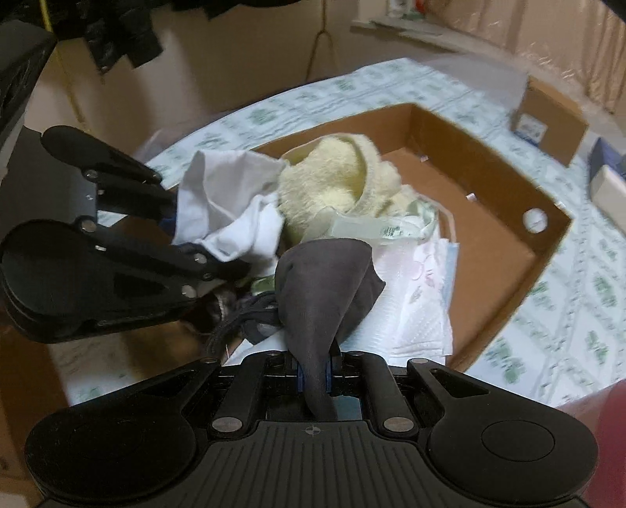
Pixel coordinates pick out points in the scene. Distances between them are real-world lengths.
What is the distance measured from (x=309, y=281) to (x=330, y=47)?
1.64 m

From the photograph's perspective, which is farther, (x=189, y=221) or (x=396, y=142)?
(x=396, y=142)

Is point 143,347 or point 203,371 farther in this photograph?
point 143,347

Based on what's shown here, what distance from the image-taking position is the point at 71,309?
0.07 meters

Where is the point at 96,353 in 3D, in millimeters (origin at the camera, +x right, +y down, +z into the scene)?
(-186, 72, 193)

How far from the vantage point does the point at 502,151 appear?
0.35 metres

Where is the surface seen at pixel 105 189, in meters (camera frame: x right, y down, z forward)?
(-0.106, -0.042, 0.119)

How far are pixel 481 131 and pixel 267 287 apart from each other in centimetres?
42.8

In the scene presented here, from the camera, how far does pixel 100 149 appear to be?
0.12 meters

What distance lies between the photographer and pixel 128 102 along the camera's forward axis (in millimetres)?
882

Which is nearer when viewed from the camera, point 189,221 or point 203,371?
point 203,371

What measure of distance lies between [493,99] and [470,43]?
1.12 metres

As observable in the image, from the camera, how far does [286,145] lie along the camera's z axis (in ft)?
0.76

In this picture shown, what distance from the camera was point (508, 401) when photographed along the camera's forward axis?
57 mm

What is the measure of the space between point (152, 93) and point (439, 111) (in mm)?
1141

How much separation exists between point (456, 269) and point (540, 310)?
9.6 centimetres

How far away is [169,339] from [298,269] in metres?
0.14

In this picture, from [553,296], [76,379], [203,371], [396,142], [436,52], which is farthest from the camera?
[436,52]

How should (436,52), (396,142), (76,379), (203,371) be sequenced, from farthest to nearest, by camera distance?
(436,52), (396,142), (76,379), (203,371)

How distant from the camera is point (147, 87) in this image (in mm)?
898

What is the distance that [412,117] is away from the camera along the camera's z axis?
0.29 m

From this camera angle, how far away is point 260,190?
0.17 metres

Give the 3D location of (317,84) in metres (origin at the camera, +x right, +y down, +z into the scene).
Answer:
(0.009, -0.323, 0.434)
